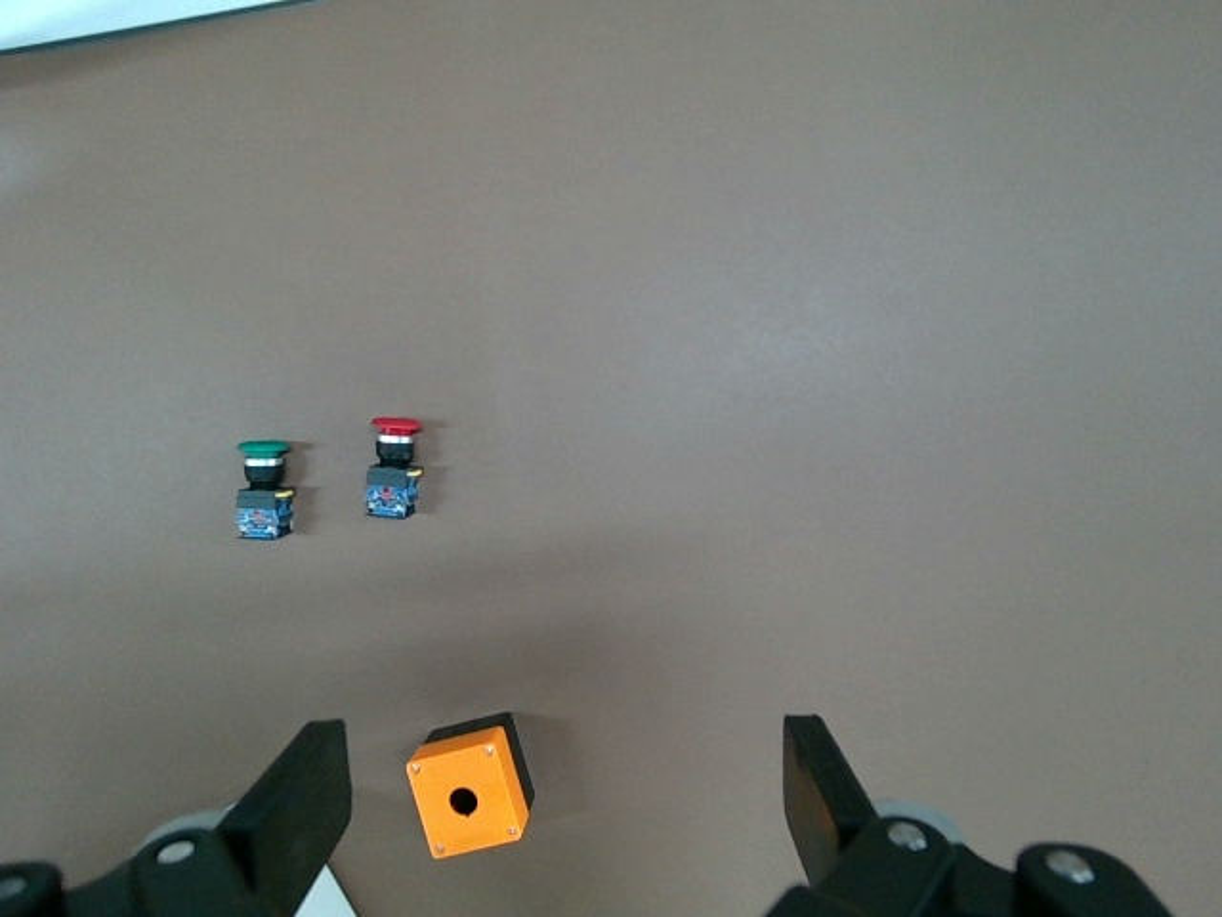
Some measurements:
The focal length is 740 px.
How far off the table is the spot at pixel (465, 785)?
Approximately 64 millimeters
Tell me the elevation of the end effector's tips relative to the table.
Approximately 438 millimeters
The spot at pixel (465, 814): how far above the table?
Approximately 62 millimeters
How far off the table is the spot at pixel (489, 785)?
Approximately 63 millimeters
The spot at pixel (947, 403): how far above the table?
Approximately 0 millimeters
